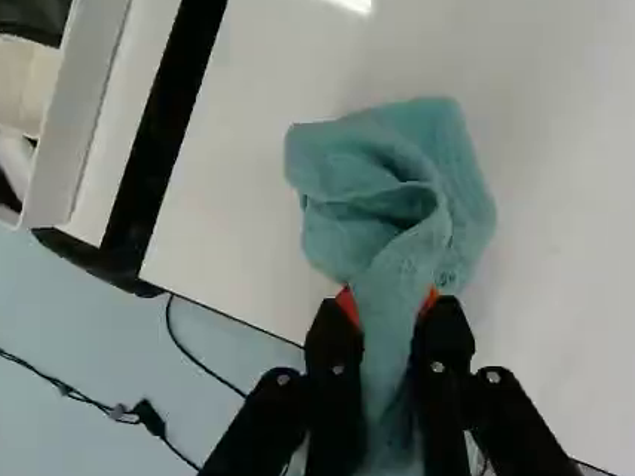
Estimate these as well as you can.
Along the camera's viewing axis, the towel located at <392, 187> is 6in out.
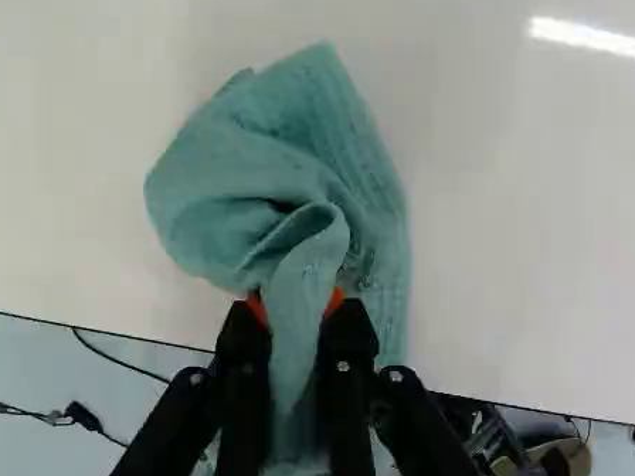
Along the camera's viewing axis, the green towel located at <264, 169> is 6in out.
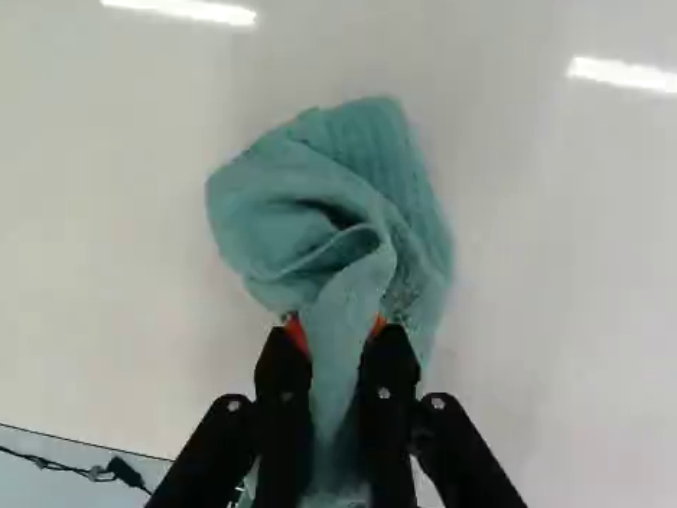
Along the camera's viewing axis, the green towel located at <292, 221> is 6in out.
